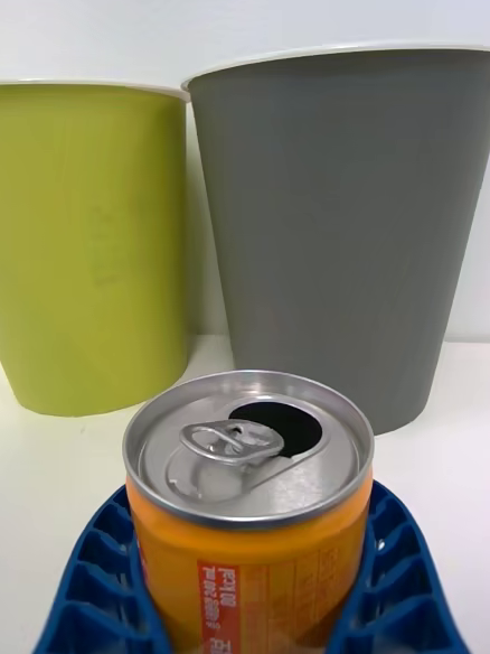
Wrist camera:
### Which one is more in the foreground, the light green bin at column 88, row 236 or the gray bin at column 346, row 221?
the gray bin

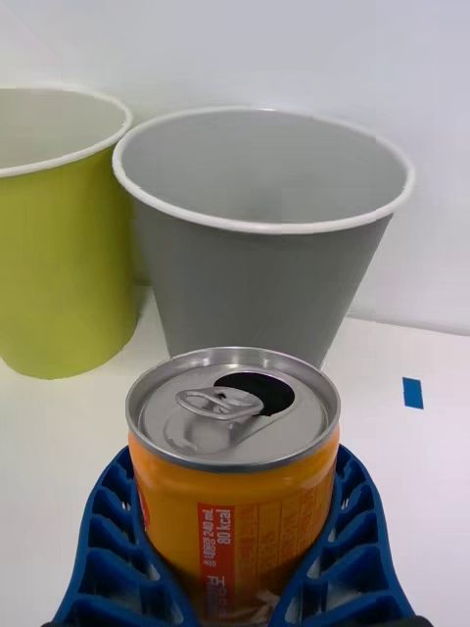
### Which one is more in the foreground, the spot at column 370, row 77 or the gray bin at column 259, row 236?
the gray bin at column 259, row 236

